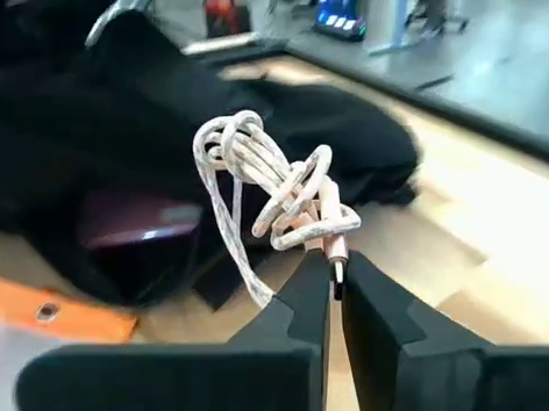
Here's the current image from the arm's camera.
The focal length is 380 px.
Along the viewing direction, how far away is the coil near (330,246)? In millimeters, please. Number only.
103
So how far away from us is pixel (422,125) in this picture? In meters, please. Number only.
0.483
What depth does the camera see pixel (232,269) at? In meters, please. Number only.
0.297
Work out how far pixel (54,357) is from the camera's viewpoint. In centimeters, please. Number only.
3.5
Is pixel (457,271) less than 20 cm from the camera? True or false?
false
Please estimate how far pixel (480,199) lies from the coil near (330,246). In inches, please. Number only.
12.4
